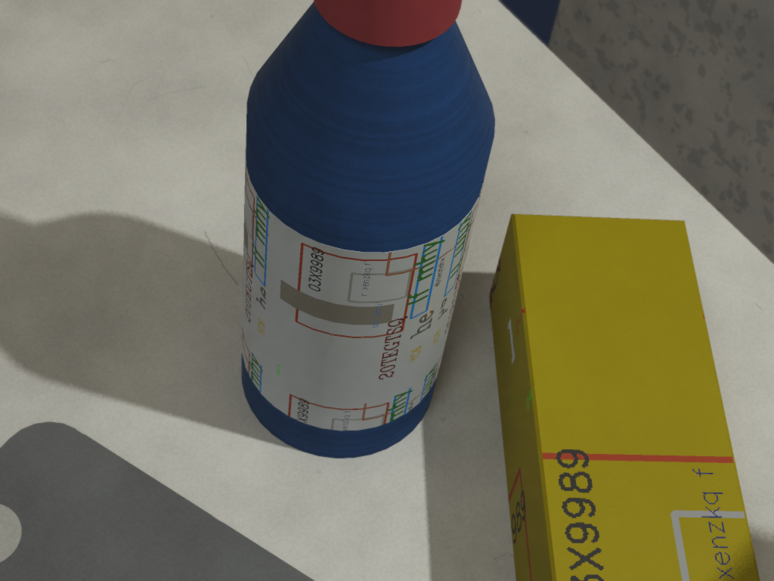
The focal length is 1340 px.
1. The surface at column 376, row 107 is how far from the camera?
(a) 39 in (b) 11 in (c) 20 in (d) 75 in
b
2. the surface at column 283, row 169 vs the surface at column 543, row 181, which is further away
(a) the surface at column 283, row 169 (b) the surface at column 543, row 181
b
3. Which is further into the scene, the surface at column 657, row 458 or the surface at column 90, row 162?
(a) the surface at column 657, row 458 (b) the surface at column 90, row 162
b
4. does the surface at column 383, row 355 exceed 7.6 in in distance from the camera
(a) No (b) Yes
b
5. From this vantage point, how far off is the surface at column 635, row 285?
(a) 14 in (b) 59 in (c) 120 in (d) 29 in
a
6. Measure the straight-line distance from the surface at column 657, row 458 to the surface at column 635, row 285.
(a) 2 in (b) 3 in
a
